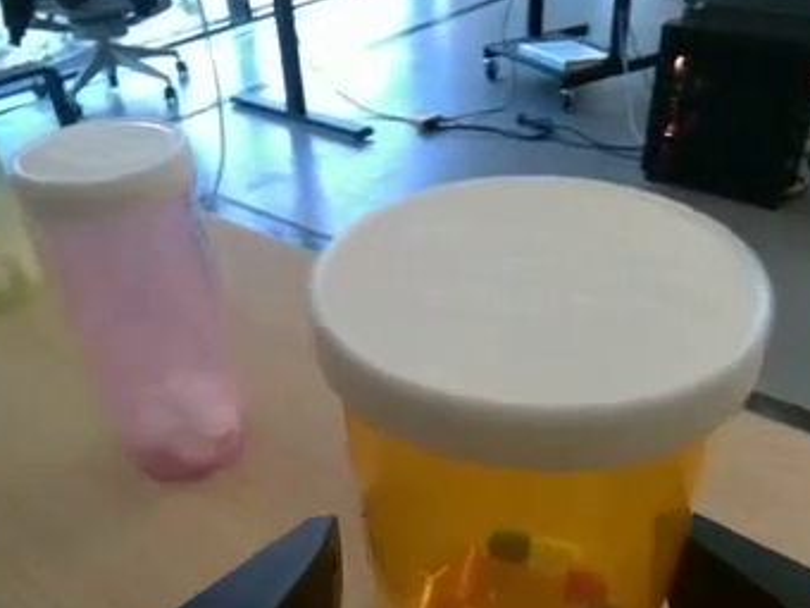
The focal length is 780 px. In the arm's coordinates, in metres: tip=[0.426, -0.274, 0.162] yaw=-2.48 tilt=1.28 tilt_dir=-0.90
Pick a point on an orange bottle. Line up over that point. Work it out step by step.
Orange bottle: pixel (532, 556)
Where the gripper would land: (518, 546)
Offset right in the picture ≈ -0.001 m
Offset up in the picture ≈ -0.024 m
Picture right, in the arm's axes = (cos(yaw), sin(yaw)) = (cos(-2.48), sin(-2.48)) = (-0.789, -0.614)
Picture up, in the arm's axes = (-sin(yaw), cos(yaw)) = (0.614, -0.789)
Move = offset right · picture right + offset up · picture up = -0.001 · (-0.789, -0.614) + (-0.024) · (0.614, -0.789) = (-0.014, 0.020) m
Goal = tip + move = (0.426, -0.274) + (-0.014, 0.020) = (0.412, -0.254) m
Length of the move = √((-0.014)² + 0.020²) = 0.024 m
Already lined up (within 0.02 m)? 0.024 ≥ 0.02, so no
